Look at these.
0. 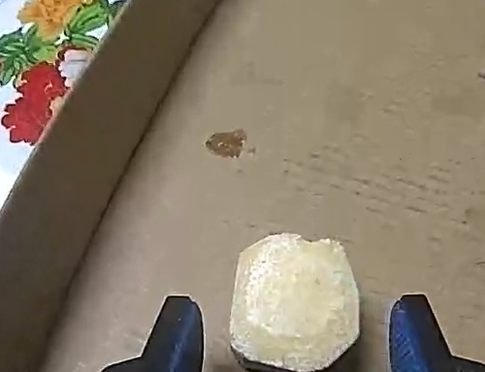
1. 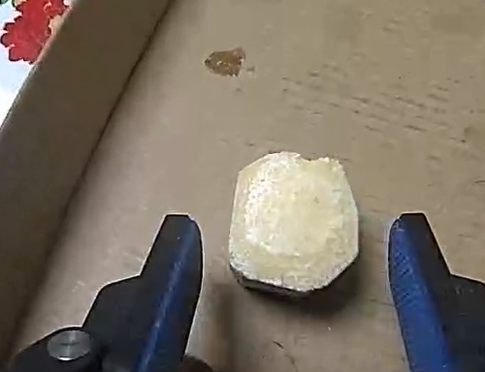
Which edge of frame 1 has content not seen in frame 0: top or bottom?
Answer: bottom
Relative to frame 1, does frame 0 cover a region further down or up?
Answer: up
